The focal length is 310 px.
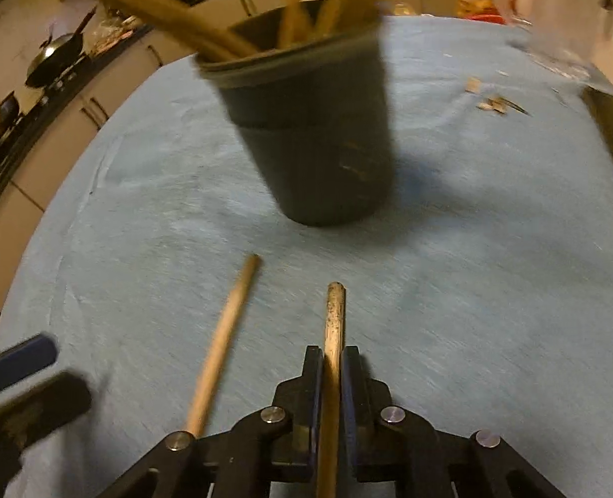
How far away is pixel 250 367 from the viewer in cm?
13.1

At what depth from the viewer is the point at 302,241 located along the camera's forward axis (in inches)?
6.27

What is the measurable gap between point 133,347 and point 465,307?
0.179 metres

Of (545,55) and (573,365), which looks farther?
(545,55)

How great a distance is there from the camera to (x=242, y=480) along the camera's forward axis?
2.04 inches

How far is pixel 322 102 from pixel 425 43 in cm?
25.7

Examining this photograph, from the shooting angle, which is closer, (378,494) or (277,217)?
(378,494)

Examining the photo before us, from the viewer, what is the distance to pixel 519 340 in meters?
0.103

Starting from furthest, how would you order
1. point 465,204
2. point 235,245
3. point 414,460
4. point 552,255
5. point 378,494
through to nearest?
point 235,245 → point 465,204 → point 552,255 → point 378,494 → point 414,460

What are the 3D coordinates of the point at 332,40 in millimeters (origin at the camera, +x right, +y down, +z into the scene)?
(7, -66, 81)

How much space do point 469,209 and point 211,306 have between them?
143 mm

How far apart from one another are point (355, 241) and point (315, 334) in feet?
0.163

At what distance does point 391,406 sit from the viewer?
0.266 feet

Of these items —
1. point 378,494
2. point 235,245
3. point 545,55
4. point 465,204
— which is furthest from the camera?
point 545,55

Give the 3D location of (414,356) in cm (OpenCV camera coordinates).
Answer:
(4.4, 4.3, 11.5)

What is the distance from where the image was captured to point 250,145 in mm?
128

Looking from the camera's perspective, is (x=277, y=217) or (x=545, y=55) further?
(x=545, y=55)

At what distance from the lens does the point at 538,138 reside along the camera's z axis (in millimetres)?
155

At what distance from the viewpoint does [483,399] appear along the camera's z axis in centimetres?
9.7

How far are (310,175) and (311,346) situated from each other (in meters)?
0.071

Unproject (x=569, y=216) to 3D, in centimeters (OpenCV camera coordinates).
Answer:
(14.4, -2.2, 12.3)

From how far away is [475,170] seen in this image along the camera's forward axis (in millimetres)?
155

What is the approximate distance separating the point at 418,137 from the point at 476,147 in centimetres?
3.8
